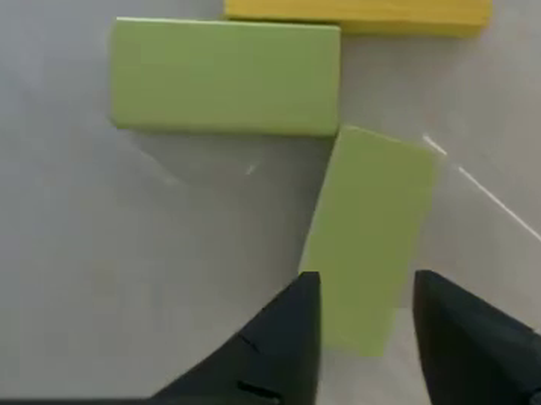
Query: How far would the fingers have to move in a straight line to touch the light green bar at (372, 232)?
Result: 0.026 metres.
